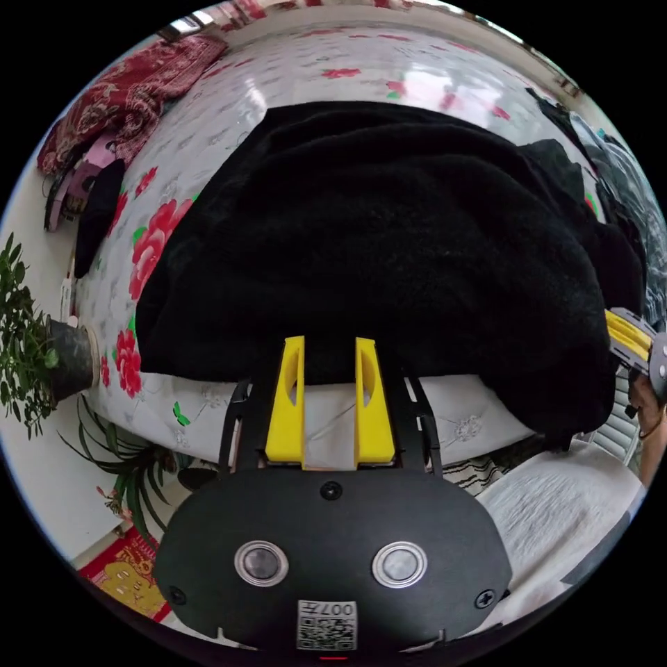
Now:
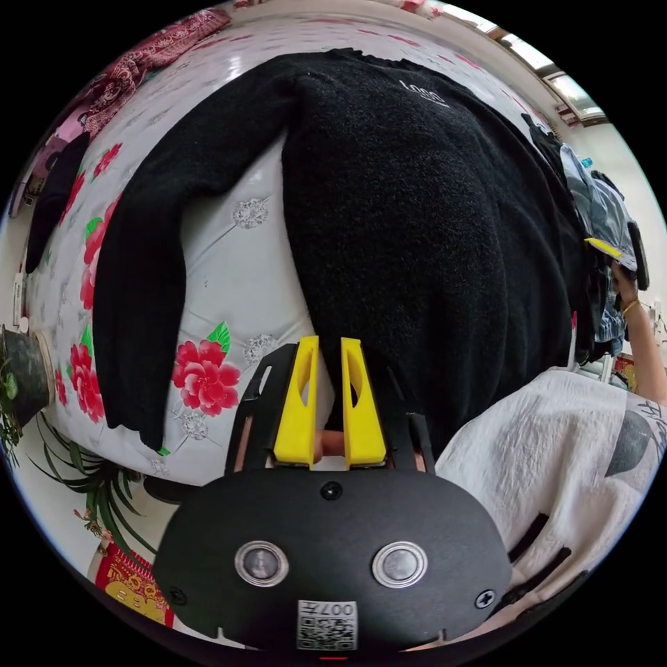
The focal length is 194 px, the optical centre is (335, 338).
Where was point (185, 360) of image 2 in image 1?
hidden
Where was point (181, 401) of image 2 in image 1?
hidden
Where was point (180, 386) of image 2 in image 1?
hidden
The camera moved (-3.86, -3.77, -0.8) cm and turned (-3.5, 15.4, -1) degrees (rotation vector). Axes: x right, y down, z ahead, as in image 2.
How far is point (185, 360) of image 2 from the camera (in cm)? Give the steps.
Match in image 1: hidden, so can't triangulate
Depth ~ 14.4 cm
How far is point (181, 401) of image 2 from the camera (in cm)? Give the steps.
Match in image 1: hidden, so can't triangulate
Depth ~ 14.4 cm
